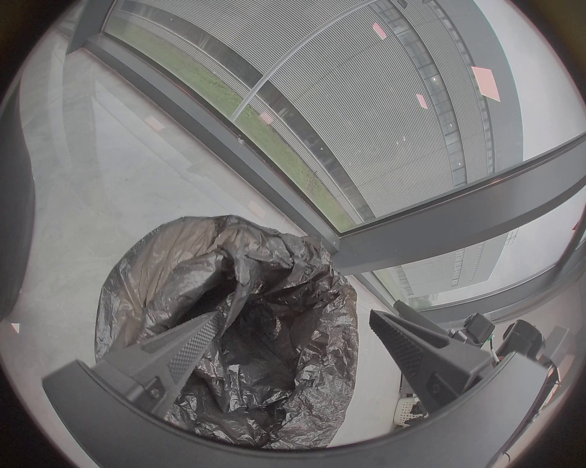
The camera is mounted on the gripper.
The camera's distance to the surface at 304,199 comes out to 0.536 meters.
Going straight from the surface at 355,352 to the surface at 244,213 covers 0.370 meters.
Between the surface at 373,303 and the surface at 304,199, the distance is 0.807 meters.
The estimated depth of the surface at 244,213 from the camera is 0.396 meters.
